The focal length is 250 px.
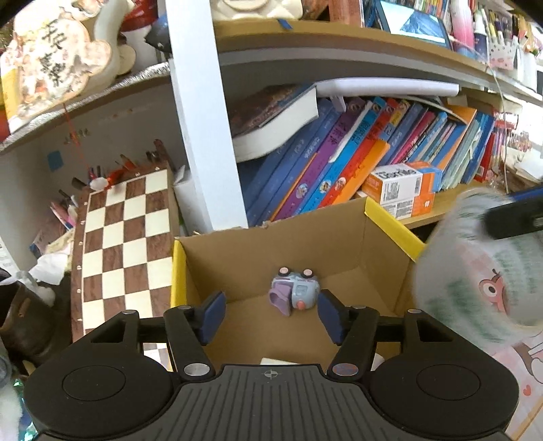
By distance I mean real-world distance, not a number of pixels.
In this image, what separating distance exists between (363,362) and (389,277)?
0.25 m

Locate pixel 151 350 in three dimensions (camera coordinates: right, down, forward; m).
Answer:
(-0.117, 0.113, 0.207)

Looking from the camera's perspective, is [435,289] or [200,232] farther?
[200,232]

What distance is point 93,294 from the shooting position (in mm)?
228

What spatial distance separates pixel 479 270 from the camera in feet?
0.23

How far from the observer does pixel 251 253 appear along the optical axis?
0.968 ft

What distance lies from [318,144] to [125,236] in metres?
0.29

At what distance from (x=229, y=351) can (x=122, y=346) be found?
0.757 feet

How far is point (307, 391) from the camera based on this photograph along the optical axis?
5.2 cm

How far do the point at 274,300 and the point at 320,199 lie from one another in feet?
0.58

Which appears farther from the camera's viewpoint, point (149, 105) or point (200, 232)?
point (149, 105)

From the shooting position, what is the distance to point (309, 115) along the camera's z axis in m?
0.28

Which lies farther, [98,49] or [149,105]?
[149,105]

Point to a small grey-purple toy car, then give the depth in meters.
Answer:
[294,294], 0.292 meters

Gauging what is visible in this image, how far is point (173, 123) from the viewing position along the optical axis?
461 mm

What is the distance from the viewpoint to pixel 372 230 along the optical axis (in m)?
0.30

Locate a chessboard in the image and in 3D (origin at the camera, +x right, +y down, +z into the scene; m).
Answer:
(122,251), at (-0.170, 0.020, 0.253)

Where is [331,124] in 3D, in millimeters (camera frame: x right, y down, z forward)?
(86, -159, 338)

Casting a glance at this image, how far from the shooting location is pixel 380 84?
8.54 inches
